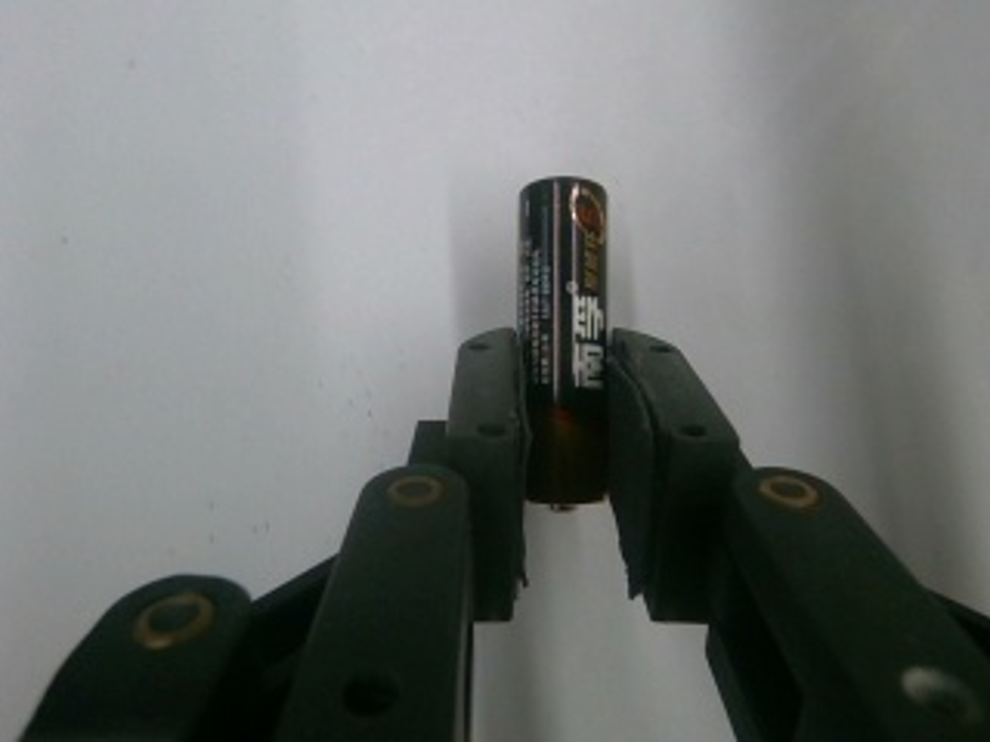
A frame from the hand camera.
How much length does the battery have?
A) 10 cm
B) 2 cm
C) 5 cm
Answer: C) 5 cm
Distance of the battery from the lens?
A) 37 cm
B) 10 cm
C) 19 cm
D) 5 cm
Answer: B) 10 cm
